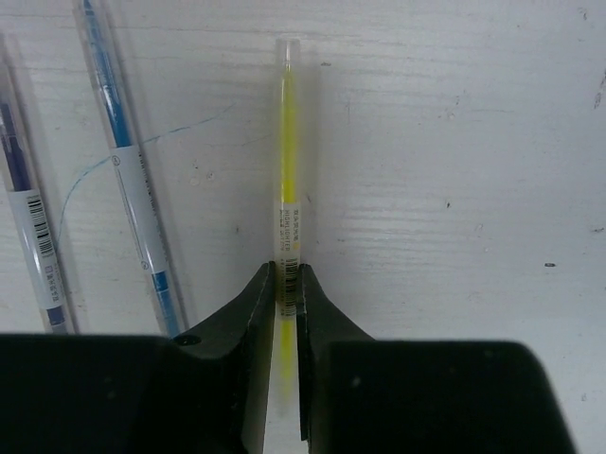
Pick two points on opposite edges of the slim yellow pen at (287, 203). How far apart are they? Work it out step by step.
Physical size ~ 15.0 cm
Edge pixels: (287, 40), (287, 399)
Apparent size = 399 - 40 = 359 px
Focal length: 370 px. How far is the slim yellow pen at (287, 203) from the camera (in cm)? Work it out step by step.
Distance = focal length * physical size / apparent size = 370 * 15.0 / 359 = 15.5 cm
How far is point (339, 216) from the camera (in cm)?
14.3
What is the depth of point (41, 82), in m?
0.128
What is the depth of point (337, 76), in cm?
12.7
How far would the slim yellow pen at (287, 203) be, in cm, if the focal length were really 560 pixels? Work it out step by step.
Distance = focal length * physical size / apparent size = 560 * 15.0 / 359 = 23.4 cm
